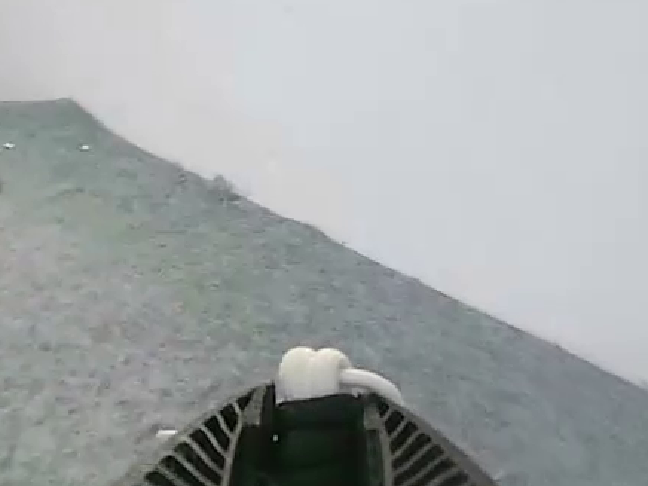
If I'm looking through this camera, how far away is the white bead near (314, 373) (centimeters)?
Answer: 13.5 centimeters
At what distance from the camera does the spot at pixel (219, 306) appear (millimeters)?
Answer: 442 millimeters
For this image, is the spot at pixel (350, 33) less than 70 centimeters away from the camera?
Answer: yes
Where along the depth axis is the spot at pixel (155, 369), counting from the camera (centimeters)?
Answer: 38.1 centimeters
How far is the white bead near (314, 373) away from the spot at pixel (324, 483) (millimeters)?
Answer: 22 millimeters
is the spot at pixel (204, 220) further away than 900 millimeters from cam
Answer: no
